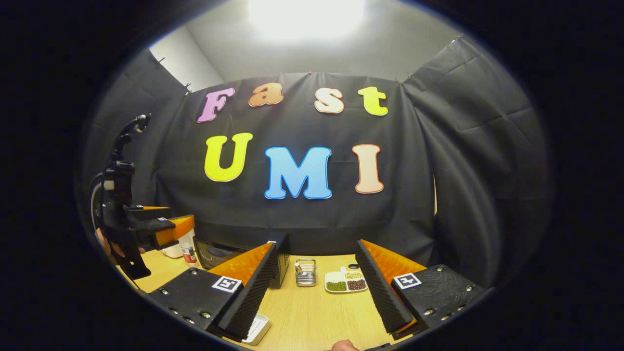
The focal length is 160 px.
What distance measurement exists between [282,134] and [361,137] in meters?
0.425

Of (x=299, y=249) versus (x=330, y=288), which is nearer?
(x=330, y=288)

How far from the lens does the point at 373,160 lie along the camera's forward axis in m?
0.776

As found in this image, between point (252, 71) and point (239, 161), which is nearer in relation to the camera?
point (239, 161)

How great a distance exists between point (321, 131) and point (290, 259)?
76.4 cm

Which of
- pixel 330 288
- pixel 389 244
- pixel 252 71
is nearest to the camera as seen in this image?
pixel 330 288

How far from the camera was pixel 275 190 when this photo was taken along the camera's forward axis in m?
0.771

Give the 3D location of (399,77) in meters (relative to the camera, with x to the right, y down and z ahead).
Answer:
(0.728, -0.977, 0.899)

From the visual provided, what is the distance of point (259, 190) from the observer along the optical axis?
0.774 meters

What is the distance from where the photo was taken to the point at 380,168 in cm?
77.2

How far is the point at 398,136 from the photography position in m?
0.782

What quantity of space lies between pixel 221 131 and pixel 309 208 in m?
0.742

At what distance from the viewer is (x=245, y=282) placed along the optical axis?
0.234 ft

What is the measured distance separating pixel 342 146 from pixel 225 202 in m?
0.729

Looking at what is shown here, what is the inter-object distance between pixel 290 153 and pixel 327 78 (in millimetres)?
684

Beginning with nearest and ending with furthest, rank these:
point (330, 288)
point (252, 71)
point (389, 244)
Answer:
point (330, 288) → point (389, 244) → point (252, 71)

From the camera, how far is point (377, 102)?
0.820 m

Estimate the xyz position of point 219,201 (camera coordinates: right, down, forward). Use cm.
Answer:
(-53.9, 14.4, 76.5)

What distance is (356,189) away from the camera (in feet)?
2.508

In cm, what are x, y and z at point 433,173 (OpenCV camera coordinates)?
(67.9, -3.2, 69.7)

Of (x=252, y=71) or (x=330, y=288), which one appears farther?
(x=252, y=71)

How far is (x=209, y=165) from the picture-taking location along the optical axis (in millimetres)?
776

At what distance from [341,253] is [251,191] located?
601 mm
